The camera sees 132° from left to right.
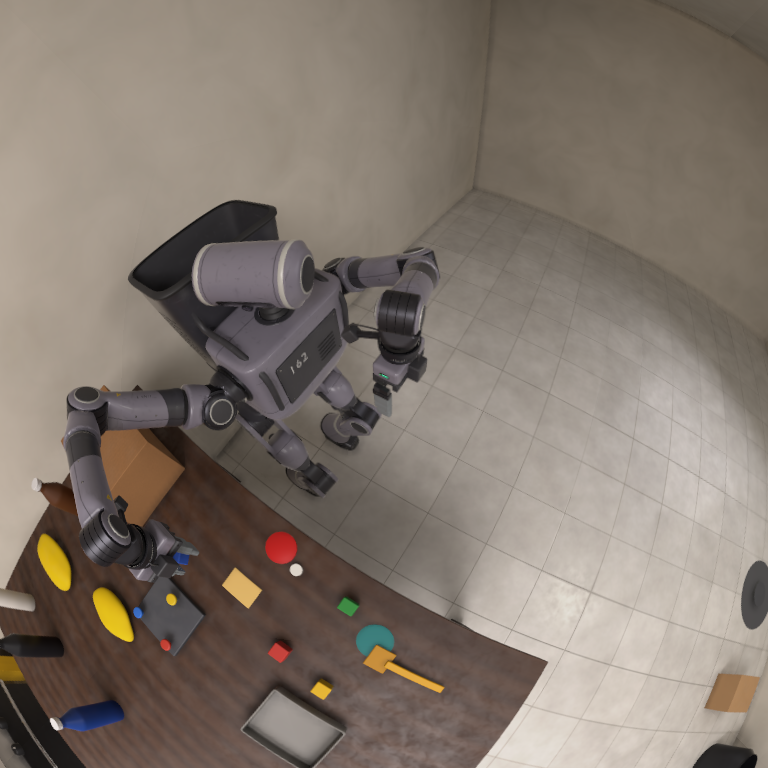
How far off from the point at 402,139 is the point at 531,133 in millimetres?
1827

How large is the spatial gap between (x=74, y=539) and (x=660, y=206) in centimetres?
468.4

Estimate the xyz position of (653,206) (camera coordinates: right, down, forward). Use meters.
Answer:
(2.757, -1.816, 2.285)

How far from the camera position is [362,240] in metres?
2.055

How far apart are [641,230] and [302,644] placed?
4.183 metres

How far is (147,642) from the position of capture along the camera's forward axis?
19.93 inches

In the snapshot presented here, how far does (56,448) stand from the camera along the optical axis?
0.785m

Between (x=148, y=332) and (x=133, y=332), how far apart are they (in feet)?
0.223

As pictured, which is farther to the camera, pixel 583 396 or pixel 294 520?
pixel 583 396

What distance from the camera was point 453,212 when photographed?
10.054 feet

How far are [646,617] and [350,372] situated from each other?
2298 millimetres

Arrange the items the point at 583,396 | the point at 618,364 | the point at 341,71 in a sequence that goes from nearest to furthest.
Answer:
the point at 341,71
the point at 583,396
the point at 618,364

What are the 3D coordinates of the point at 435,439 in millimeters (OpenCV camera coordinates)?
(275, 296, 1755)

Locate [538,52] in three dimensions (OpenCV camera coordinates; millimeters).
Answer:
(1445, -3100, 1766)

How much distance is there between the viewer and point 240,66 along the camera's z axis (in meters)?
0.729

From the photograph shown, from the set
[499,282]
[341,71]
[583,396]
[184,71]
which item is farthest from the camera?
[499,282]

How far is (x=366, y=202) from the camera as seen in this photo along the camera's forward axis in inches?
73.77

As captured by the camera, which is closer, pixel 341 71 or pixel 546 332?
pixel 341 71

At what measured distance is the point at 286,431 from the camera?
1.134m

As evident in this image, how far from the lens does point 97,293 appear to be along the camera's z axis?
775 mm

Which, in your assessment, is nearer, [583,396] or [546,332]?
[583,396]

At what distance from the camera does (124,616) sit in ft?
1.694

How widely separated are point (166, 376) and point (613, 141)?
3.987m
